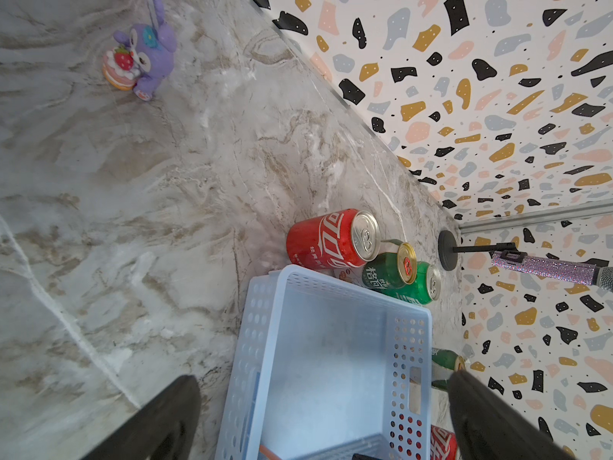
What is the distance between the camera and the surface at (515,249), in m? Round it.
0.60 metres

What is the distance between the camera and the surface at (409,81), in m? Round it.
0.44 metres

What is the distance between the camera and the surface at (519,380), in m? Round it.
0.67 metres

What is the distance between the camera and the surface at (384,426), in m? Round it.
0.43 metres

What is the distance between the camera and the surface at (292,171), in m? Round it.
0.38 metres

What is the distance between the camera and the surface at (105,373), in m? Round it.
0.22 metres

